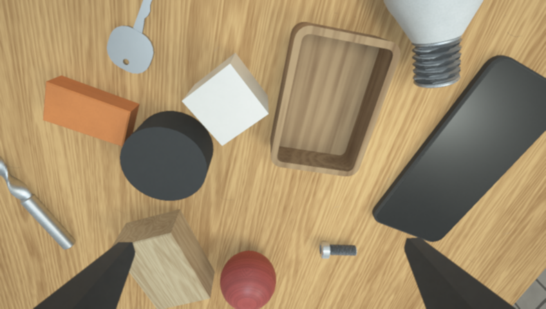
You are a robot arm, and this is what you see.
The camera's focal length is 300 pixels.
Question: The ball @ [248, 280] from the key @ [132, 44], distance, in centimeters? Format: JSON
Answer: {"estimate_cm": 19.3}

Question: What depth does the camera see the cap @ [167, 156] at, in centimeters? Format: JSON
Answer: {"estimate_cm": 19.9}

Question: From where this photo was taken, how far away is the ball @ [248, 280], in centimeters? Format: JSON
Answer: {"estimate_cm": 24.3}

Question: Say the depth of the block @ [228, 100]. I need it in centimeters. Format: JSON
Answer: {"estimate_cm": 17.7}

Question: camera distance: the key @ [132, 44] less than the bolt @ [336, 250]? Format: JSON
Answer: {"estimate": true}

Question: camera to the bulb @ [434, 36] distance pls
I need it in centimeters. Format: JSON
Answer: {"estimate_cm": 15.9}

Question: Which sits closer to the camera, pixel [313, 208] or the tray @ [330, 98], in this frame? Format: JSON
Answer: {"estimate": "tray @ [330, 98]"}

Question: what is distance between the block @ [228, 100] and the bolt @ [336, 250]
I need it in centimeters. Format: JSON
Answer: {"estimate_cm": 17.3}

